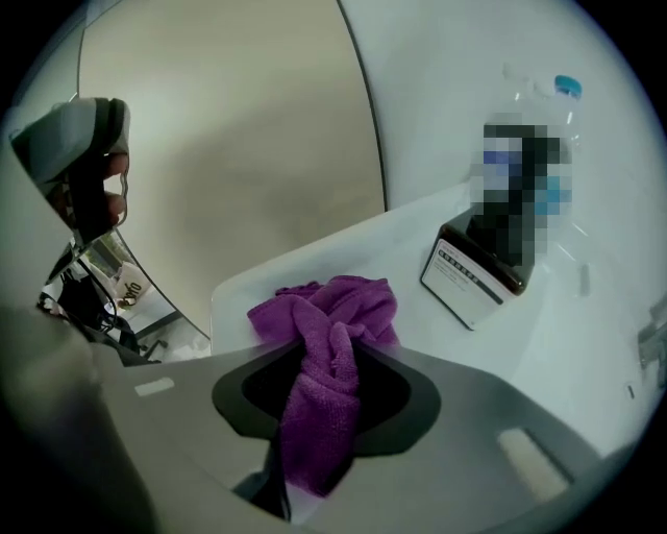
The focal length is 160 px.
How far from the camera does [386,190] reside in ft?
1.76

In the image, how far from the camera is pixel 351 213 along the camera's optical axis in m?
0.53

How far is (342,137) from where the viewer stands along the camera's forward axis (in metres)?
0.40

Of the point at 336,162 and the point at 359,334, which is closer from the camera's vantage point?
the point at 359,334

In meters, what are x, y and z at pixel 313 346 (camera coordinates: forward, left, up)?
(0.095, 0.013, -0.053)

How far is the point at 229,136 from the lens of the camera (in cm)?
30.9

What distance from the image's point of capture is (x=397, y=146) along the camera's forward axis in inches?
15.53

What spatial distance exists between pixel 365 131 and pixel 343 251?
0.48 meters

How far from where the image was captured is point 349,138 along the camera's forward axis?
1.334 ft

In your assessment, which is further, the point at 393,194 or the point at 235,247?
the point at 393,194

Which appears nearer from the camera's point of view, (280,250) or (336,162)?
(336,162)

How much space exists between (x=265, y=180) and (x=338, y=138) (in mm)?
252

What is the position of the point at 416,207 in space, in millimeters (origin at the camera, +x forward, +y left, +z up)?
(194, -114, 78)

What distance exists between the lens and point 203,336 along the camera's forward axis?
0.59 metres

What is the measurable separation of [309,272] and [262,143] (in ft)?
1.40

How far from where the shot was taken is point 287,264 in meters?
0.15

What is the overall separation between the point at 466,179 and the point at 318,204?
0.41 meters

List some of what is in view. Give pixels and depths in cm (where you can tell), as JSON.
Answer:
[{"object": "soap dispenser", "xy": [474, 274], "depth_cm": 8.4}, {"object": "white worktop", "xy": [584, 343]}, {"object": "purple cloth", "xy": [335, 312]}]
